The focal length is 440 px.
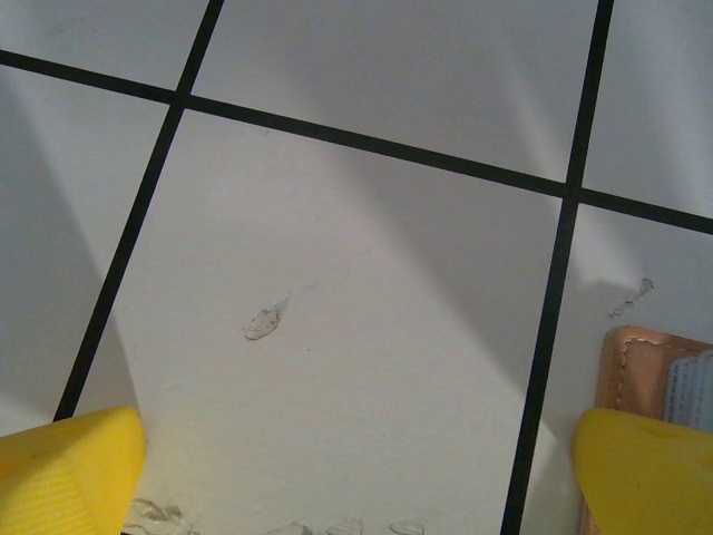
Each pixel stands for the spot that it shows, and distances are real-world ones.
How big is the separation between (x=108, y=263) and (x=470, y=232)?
3.38 inches

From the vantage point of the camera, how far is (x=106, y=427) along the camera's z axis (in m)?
0.082

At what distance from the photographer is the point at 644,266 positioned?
10.1cm

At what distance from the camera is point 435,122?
0.358ft

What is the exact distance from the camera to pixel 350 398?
97 mm

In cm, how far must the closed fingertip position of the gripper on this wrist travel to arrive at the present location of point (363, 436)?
0.3

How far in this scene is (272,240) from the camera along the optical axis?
10.4 centimetres

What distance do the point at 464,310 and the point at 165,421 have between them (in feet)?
0.233

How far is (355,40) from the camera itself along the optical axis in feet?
0.373

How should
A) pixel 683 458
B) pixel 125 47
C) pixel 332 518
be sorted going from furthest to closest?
pixel 125 47 > pixel 332 518 > pixel 683 458

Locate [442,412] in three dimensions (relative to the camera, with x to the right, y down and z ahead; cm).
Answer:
(1.9, 3.1, 9.6)

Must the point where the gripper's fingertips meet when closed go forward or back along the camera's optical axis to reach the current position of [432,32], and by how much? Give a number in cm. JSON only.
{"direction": "forward", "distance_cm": 2.0}

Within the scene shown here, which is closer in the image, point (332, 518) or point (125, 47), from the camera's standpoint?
point (332, 518)

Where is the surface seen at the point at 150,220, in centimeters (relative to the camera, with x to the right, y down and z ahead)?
(-4.9, -1.2, 10.5)

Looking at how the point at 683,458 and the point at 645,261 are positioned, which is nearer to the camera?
the point at 683,458

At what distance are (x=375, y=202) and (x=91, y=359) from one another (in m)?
0.075

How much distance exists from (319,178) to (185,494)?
77 mm

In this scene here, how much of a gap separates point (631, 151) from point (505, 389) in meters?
0.066

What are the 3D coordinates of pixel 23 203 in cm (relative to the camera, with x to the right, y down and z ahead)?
(-8.1, -1.6, 10.7)

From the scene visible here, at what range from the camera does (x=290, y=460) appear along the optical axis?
95 mm

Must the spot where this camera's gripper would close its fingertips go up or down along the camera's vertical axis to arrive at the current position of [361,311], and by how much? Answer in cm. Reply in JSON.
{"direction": "up", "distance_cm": 2.5}

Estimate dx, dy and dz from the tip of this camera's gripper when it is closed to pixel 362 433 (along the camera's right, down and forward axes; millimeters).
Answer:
(0, 1, 2)

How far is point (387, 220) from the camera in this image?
105 millimetres

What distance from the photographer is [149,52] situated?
114 mm

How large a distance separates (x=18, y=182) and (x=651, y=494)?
150mm

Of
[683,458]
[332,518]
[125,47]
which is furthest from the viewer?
[125,47]
